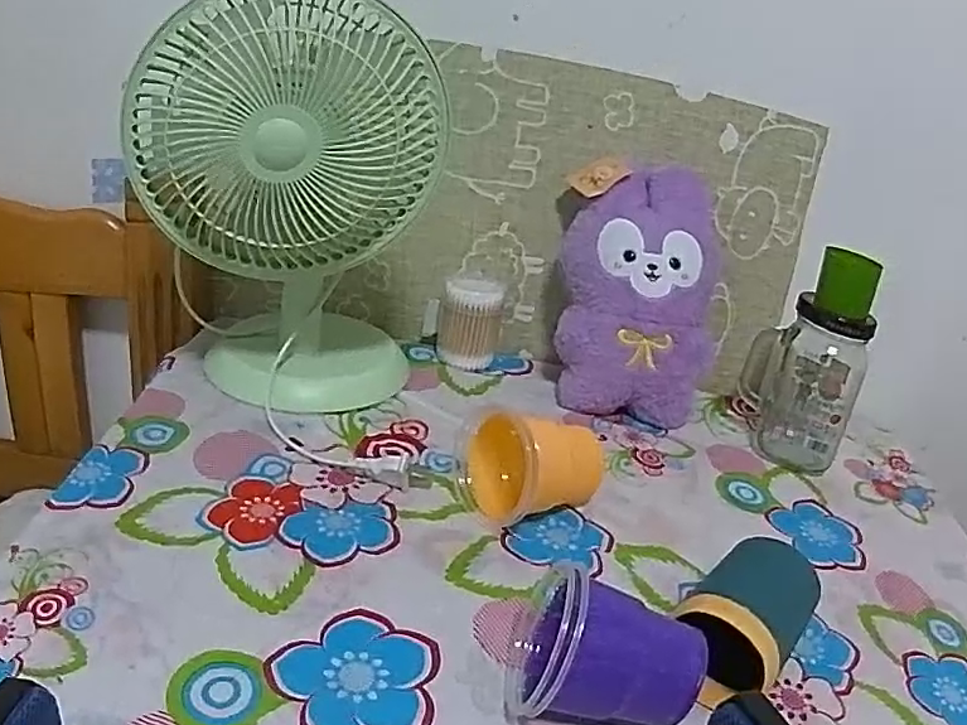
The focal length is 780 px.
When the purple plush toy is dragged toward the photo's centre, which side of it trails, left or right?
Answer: right
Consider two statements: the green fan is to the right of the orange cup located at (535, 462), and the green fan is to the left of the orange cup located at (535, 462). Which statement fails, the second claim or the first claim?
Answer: the first claim
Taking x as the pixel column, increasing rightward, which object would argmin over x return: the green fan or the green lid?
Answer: the green fan
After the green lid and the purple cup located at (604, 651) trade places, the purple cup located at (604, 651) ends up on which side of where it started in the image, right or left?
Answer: right
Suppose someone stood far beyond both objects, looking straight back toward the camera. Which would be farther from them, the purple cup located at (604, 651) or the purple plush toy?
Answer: the purple cup
